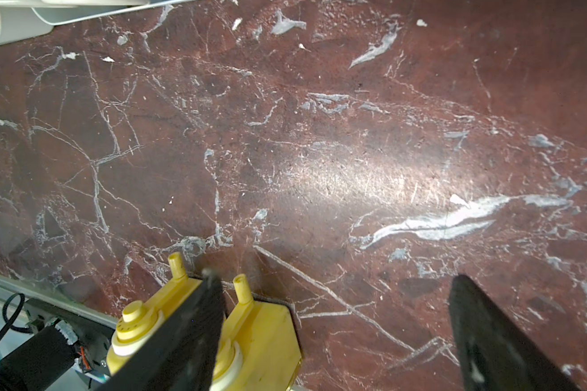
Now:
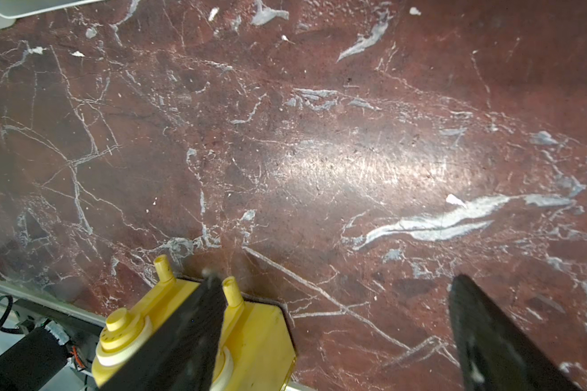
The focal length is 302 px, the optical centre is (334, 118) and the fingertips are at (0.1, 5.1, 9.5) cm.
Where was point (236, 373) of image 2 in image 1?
[244, 367]
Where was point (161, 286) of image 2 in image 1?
[175, 282]
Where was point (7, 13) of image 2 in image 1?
[52, 20]
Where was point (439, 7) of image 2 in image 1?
[443, 20]
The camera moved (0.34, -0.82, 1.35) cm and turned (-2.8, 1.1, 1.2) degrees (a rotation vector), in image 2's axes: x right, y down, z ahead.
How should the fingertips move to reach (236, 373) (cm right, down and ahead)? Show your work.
Same point in image 1: (244, 367)
Lens distortion: small
Without the rotation = (244, 367) rotated by (2.8, -1.1, -1.2) degrees = (246, 346)
Disparity in y = 346 - 373 = -27 px
Pixels from centre = 346 - 118 = 228 px
Depth = (focal length × move down - pixels from centre × move ahead) / disparity = (302 × (-0.82) - 228 × 1.35) / (-27) = (-247.64 - 307.8) / (-27) = -555.44 / (-27) = 20.6 cm
Right of the camera ≈ -6.7 cm
Down from the camera ≈ 16.2 cm
From the fingertips = (right, down, depth) - fingertips = (-6.7, 16.2, 20.6) - (0.1, 5.1, 9.5) = (-6.8, 11.1, 11.1) cm
If I closed now, would that point be between the fingertips? no
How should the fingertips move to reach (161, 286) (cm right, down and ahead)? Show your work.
Same point in image 1: (175, 282)
Lens distortion: small
Without the rotation = (175, 282) rotated by (2.8, -1.1, -1.2) degrees = (175, 268)
Disparity in y = 268 - 286 = -18 px
Pixels from centre = 268 - 118 = 150 px
Depth = (focal length × move down - pixels from centre × move ahead) / disparity = (302 × (-0.82) - 150 × 1.35) / (-18) = (-247.64 - 202.5) / (-18) = -450.14 / (-18) = 25.0 cm
Right of the camera ≈ -14.3 cm
Down from the camera ≈ 13.0 cm
From the fingertips = (right, down, depth) - fingertips = (-14.3, 13.0, 25.0) - (0.1, 5.1, 9.5) = (-14.4, 7.9, 15.5) cm
If I closed now, would that point be between the fingertips? no
